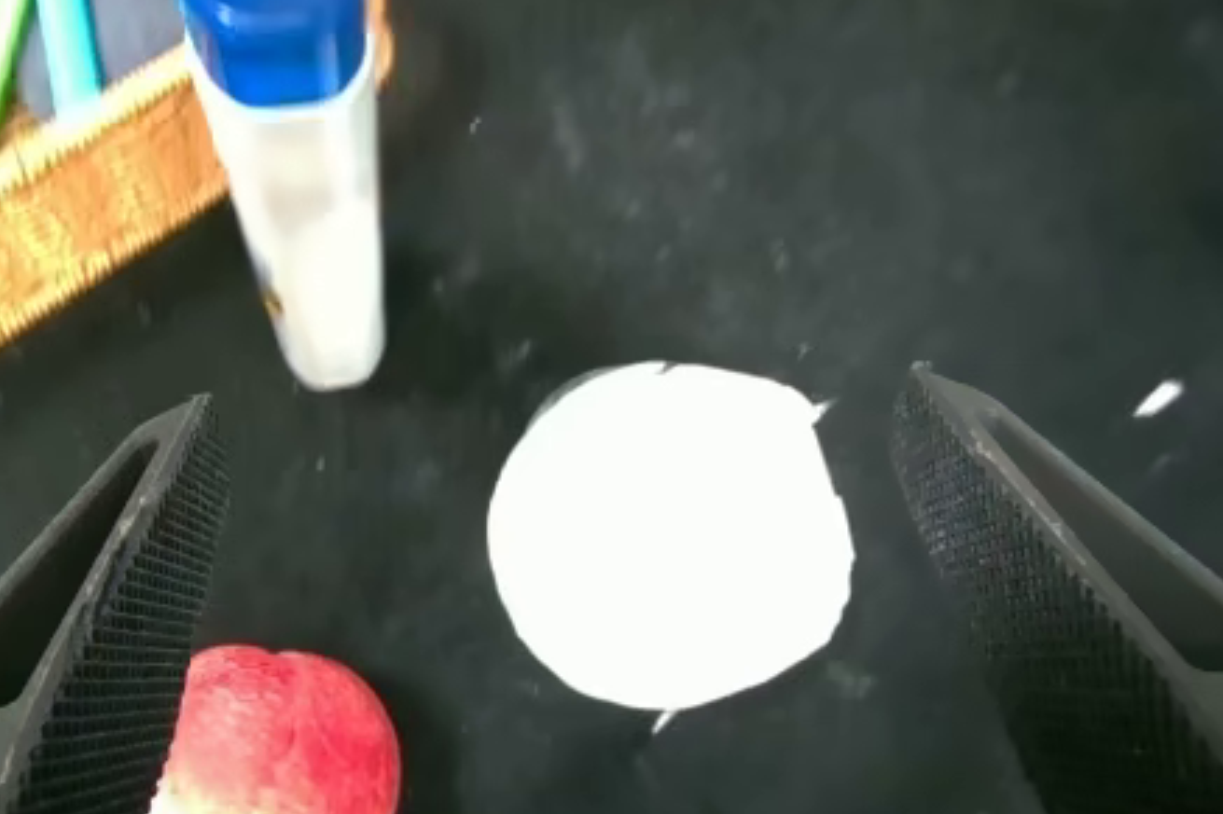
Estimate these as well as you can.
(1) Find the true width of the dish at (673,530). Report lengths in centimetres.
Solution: Looks like 10.5 centimetres.
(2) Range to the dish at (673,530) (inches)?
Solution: It's roughly 10.3 inches from the lens.
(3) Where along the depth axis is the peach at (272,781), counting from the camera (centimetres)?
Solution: Roughly 19.9 centimetres from the viewpoint.
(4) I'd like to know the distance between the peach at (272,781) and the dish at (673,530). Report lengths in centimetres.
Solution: Approximately 12.9 centimetres.
